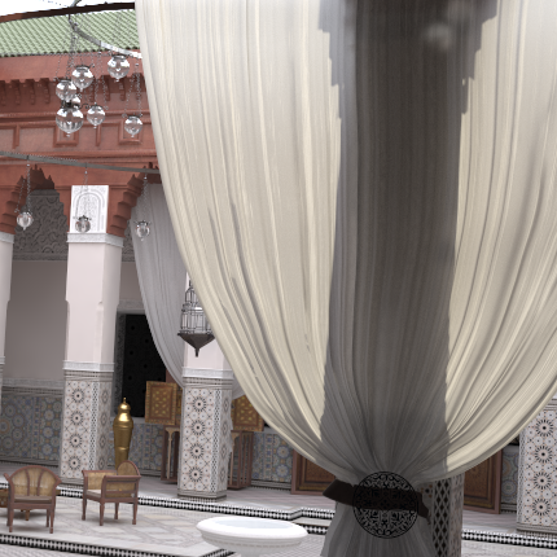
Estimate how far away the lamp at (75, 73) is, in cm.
322.3
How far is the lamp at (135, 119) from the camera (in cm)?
503.7
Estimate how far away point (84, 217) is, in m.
5.776
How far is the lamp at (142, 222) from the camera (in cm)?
589.3
